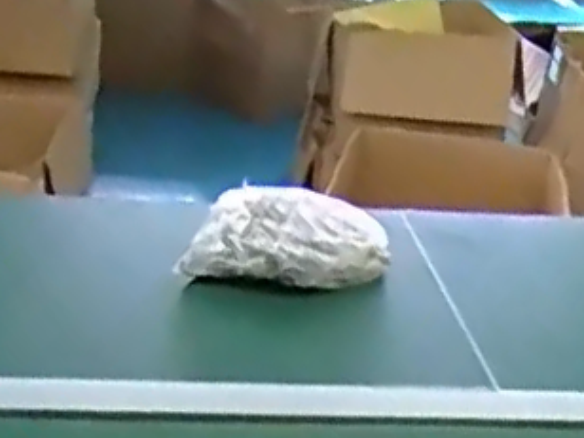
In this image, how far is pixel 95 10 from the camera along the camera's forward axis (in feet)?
9.261

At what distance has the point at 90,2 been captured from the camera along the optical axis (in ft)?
9.065

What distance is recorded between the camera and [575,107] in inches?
99.32

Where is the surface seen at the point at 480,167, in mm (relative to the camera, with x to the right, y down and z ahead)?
(389, -105, 2238)

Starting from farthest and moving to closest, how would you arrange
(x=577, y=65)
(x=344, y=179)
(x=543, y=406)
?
(x=577, y=65) → (x=344, y=179) → (x=543, y=406)

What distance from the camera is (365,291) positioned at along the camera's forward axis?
1.027 meters

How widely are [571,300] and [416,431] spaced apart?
311mm

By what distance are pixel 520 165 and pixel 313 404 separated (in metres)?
1.525

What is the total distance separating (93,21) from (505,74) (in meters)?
1.081

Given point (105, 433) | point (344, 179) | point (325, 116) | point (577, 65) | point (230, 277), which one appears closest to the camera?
point (105, 433)

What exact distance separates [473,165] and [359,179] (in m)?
0.244

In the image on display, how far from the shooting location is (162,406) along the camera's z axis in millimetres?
769

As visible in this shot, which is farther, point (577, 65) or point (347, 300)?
point (577, 65)

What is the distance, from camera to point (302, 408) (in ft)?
2.641

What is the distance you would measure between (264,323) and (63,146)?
158.1cm

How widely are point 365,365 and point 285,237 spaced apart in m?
0.155

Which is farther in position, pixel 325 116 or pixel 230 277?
pixel 325 116

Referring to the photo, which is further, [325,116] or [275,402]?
[325,116]

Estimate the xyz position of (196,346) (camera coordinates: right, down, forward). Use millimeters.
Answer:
(-92, 122, 1035)

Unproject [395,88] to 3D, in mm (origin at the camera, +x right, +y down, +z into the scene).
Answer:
(253, -321, 2663)

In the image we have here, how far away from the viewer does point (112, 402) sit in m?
0.769

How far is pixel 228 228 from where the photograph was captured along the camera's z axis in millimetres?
996

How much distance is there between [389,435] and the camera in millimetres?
791
